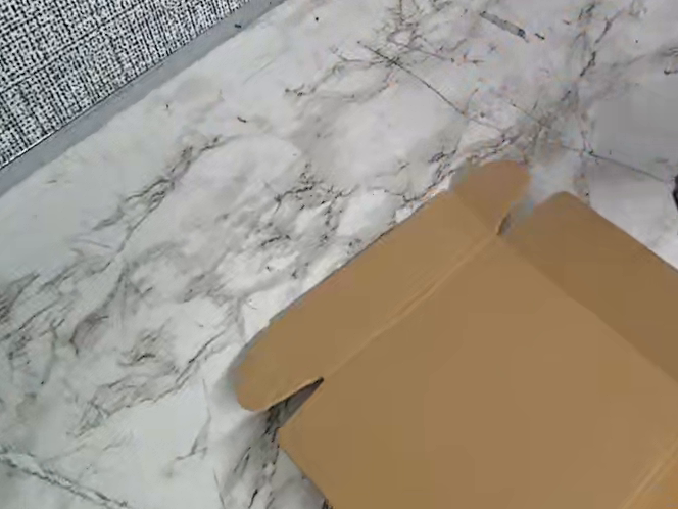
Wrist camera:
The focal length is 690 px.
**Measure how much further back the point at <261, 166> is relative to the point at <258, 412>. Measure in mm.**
75

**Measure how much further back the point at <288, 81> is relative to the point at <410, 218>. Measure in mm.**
85

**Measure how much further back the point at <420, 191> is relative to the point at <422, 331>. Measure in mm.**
89

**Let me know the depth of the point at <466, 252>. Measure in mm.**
387

